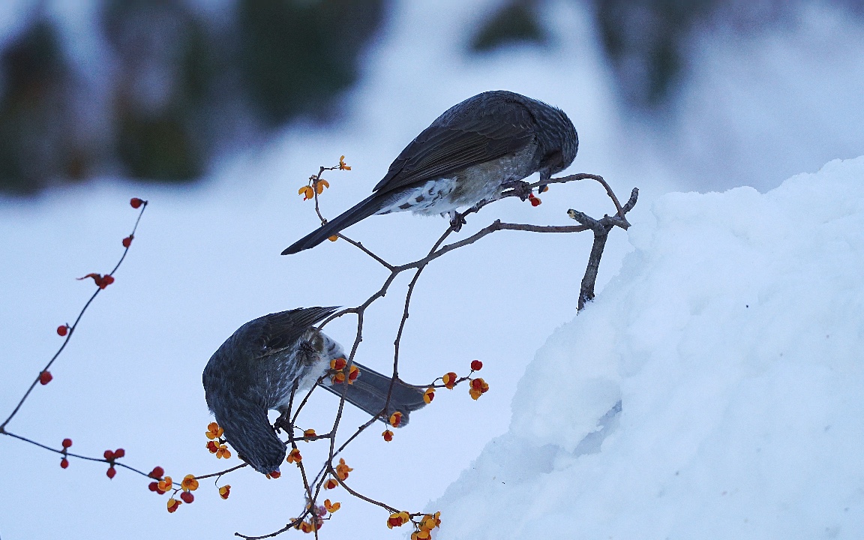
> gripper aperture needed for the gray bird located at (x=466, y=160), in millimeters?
75 mm or so.
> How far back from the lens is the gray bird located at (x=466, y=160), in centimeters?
Around 80.5 cm.
